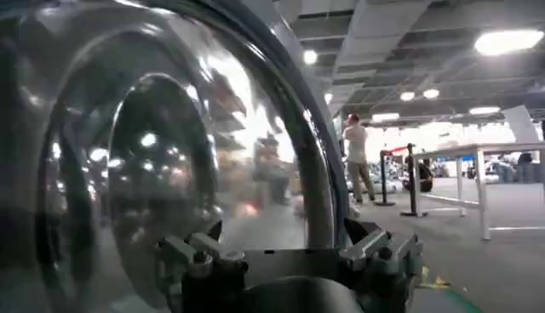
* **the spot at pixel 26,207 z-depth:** 26 centimeters
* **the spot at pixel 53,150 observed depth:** 24 centimeters
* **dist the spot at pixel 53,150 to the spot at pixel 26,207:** 7 centimeters
